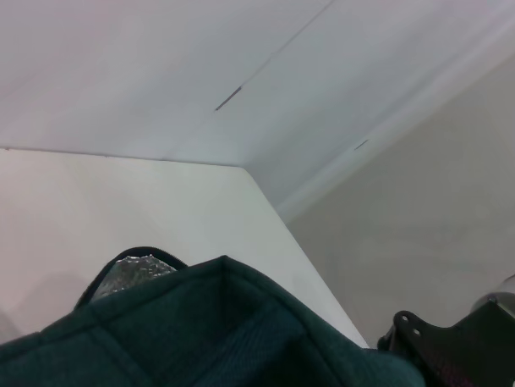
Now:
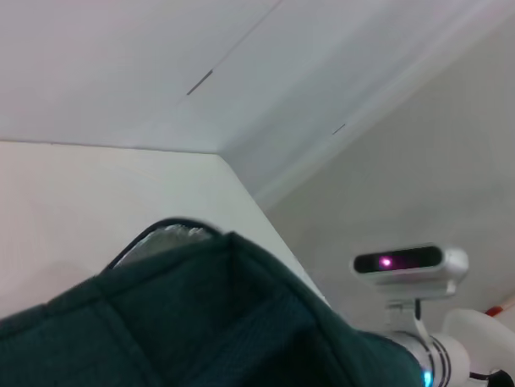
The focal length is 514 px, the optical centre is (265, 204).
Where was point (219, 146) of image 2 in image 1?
[243, 159]
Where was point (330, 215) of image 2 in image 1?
[349, 229]
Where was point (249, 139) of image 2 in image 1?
[272, 152]
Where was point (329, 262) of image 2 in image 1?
[348, 275]
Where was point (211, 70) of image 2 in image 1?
[240, 87]
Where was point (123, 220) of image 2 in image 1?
[151, 230]
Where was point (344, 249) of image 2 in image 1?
[363, 263]
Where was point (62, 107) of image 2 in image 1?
[97, 121]
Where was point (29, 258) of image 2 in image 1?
[64, 265]
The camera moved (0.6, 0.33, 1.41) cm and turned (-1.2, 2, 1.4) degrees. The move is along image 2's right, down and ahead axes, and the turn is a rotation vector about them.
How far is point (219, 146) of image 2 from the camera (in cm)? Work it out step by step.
Same point in image 1: (243, 159)
Lens distortion: small
Corrected for the turn = (243, 159) rotated by (1.2, -2, -1.4) degrees = (224, 149)
Parallax in x = 224 − 219 = 5 px, too small to triangulate
Estimated depth ≈ 84.6 cm
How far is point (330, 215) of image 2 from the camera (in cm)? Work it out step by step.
Same point in image 1: (349, 229)
Lens distortion: small
Corrected for the turn = (349, 229) rotated by (1.2, -2, -1.4) degrees = (331, 216)
Parallax in x = 331 − 330 = 1 px, too small to triangulate
Estimated depth ≈ 149.9 cm
